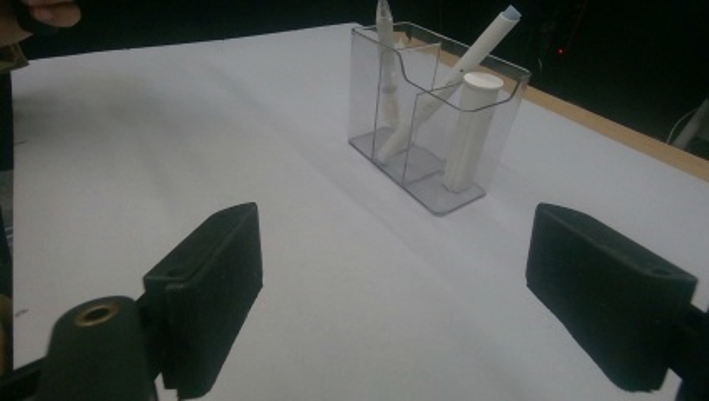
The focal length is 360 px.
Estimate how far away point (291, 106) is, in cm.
39.5
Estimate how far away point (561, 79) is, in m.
1.655
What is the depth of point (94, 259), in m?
0.219
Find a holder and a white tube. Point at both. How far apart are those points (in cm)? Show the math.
Holder: pixel (397, 72), depth ≈ 25.1 cm
White tube: pixel (480, 84), depth ≈ 25.3 cm
Offset across the image ≈ 5.9 cm
Depth offset = 25.3 - 25.1 = 0.2 cm
Total distance = √(offset across the image² + depth offset²) = √(5.9² + 0.2²) = 5.9 cm
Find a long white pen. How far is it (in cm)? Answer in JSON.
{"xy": [505, 20], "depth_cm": 23.5}
